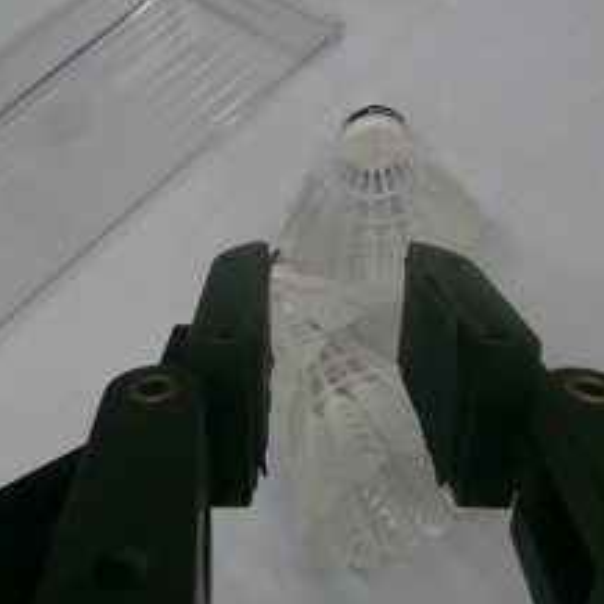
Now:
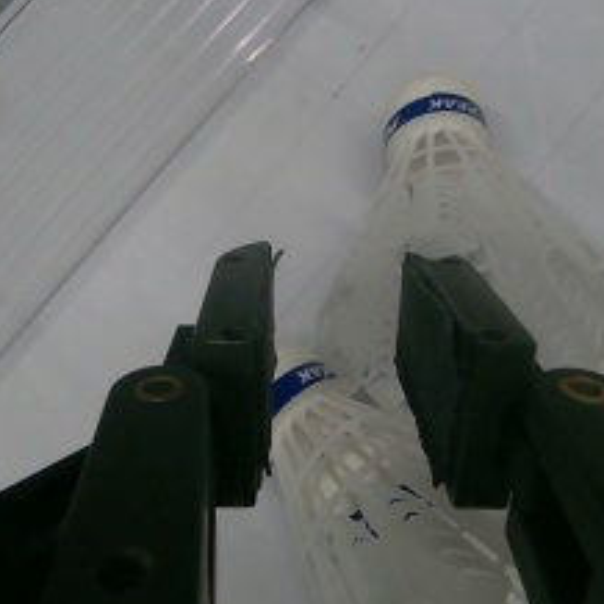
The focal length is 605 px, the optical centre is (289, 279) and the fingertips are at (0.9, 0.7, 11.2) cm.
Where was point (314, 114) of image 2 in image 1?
[300, 130]
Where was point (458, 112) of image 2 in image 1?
[386, 115]
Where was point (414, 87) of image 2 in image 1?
[361, 102]
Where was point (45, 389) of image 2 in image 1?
[99, 292]
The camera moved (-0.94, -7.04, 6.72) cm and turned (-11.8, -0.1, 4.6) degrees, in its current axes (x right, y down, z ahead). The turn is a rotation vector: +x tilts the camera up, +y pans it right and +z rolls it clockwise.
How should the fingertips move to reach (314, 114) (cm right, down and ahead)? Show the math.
In image 1: (300, 130)
Lens distortion: small
With the camera's turn undone = (300, 130) rotated by (11.8, 0.1, -4.6) degrees = (284, -12)
Disparity in y = -12 - 114 = -126 px
Pixels from centre = -12 - 279 = -291 px
Depth = (focal length * move down - pixels from centre * move ahead) / disparity = (605 * (-7.04) - (-291) * 6.72) / (-126) = (-4259.2 - (-1955.52)) / (-126) = -2303.68 / (-126) = 18.3 cm
Right of the camera = (x - centre x) * depth / focal length = (314 - 289) * 18.3 / 605 = 0.8 cm
Down from the camera = (y - centre y) * depth / focal length = (114 - 279) * 18.3 / 605 = -5.0 cm
Offset = (right, down, depth) - fingertips = (0.8, -5.0, 18.3) - (0.9, 0.7, 11.2) = (-0.1, -5.7, 7.1) cm
Would closing now pinch that exact spot? no
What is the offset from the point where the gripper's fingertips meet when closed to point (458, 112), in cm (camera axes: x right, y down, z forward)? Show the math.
In image 1: (386, 115)
Lens distortion: small
With the camera's turn undone = (386, 115) rotated by (11.8, 0.1, -4.6) degrees = (375, -37)
Disparity in y = -37 - 112 = -149 px
Pixels from centre = -37 - 279 = -316 px
Depth = (focal length * move down - pixels from centre * move ahead) / disparity = (605 * (-7.04) - (-316) * 6.72) / (-149) = (-4259.2 - (-2123.52)) / (-149) = -2135.68 / (-149) = 14.3 cm
Right of the camera = (x - centre x) * depth / focal length = (458 - 289) * 14.3 / 605 = 4.0 cm
Down from the camera = (y - centre y) * depth / focal length = (112 - 279) * 14.3 / 605 = -3.9 cm
Offset = (right, down, depth) - fingertips = (4.0, -3.9, 14.3) - (0.9, 0.7, 11.2) = (3.1, -4.6, 3.1) cm
Would closing now pinch that exact spot? no
